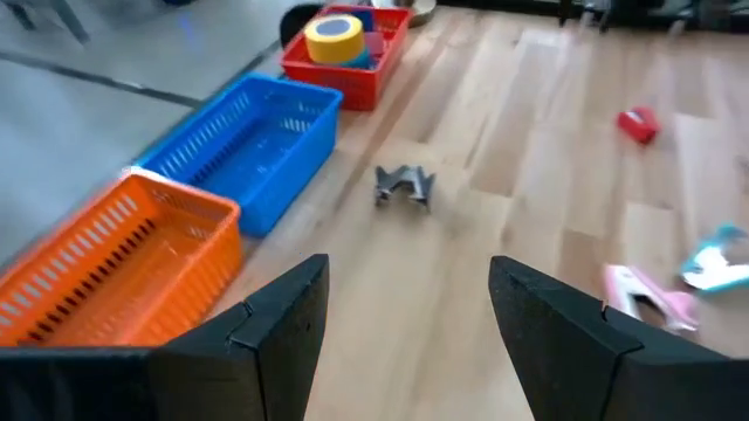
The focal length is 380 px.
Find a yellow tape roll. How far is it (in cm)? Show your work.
Location: (334, 34)
Opposite edges: (307, 44), (362, 34)
Span in pixels = √((362 − 307)² + (44 − 34)²) = 56 px
Real span ≈ 5.8 cm
Depth = focal length × real span ÷ span in pixels = 380 × 5.8 ÷ 56 = 39.4 cm
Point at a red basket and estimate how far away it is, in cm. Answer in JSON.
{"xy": [359, 82], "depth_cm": 38.9}
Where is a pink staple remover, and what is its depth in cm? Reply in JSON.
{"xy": [630, 284], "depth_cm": 25.3}
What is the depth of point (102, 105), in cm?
211.7
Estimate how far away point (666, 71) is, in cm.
43.5
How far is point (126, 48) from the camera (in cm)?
255.0
